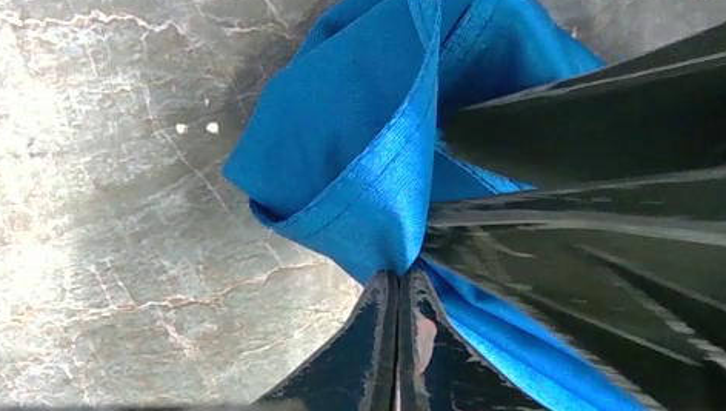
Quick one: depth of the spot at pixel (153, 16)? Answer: 15.3 cm
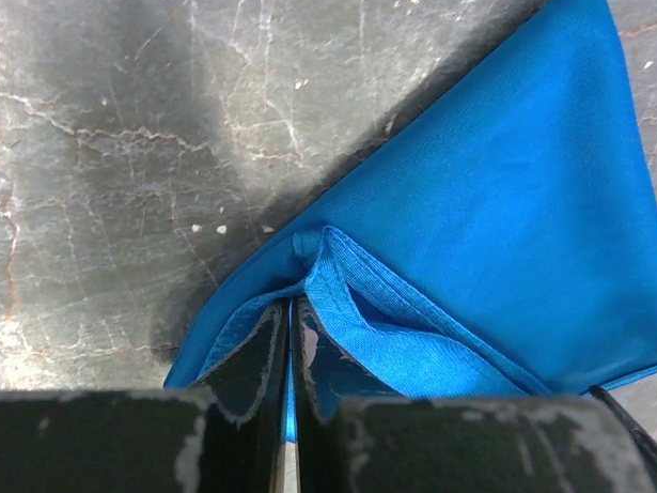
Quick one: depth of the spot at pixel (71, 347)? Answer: 13.2 cm
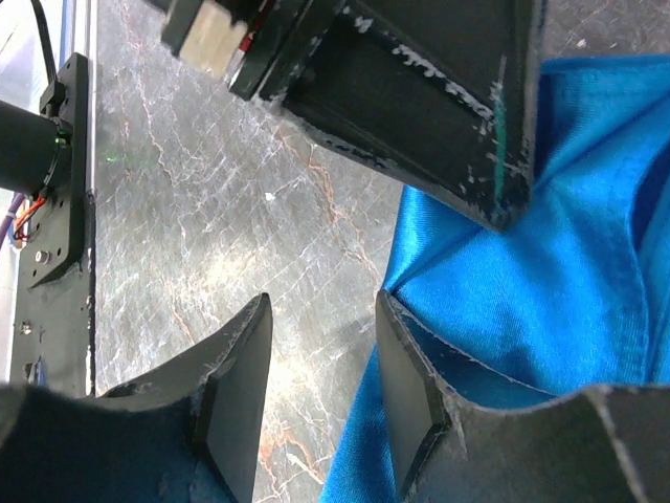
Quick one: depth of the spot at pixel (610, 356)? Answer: 11.1 cm
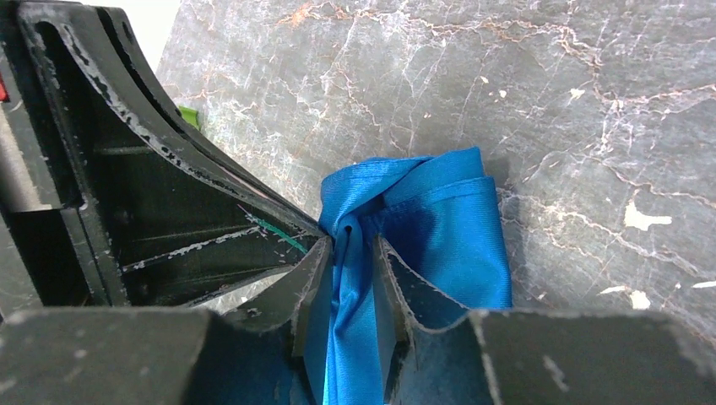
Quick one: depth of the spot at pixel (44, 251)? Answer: 10.3 cm
